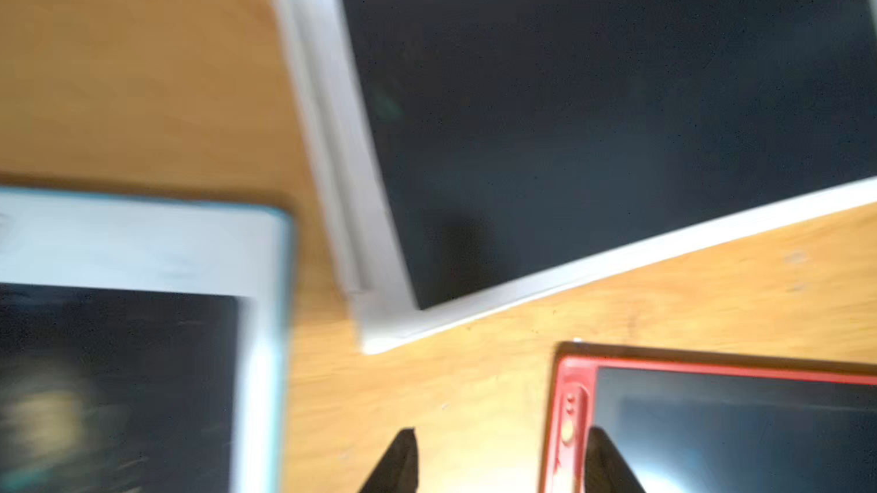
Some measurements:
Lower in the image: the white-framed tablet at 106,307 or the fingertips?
The fingertips are lower in the image.
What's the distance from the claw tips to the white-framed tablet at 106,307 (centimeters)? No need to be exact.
Straight-line range from the fingertips to the white-framed tablet at 106,307: 13 cm.
